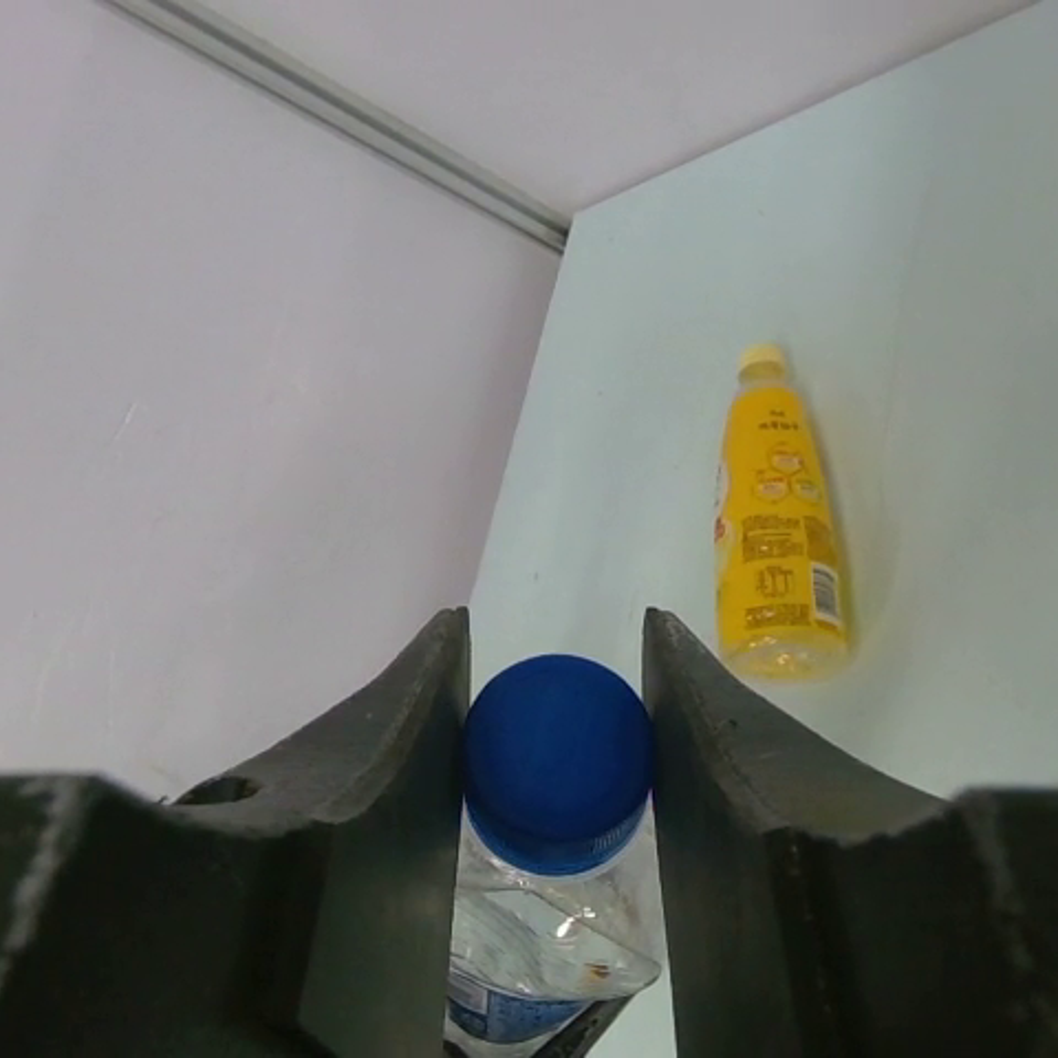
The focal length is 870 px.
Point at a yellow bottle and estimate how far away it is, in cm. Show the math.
Location: (783, 622)
Edges: (716, 513), (830, 509)
Size in pixels = √((830 - 716)² + (513 - 509)²) = 114 px
Physical size ≈ 6.3 cm
Distance = focal length · physical size / size in pixels = 870 · 6.3 / 114 = 48.1 cm
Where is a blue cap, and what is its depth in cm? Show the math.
Location: (558, 732)
Edges: (558, 655), (558, 873)
Size in pixels = 873 - 655 = 218 px
Physical size ≈ 3.1 cm
Distance = focal length · physical size / size in pixels = 870 · 3.1 / 218 = 12.4 cm
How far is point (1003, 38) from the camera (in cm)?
50.3
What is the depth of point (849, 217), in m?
0.56
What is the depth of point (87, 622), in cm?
70.4
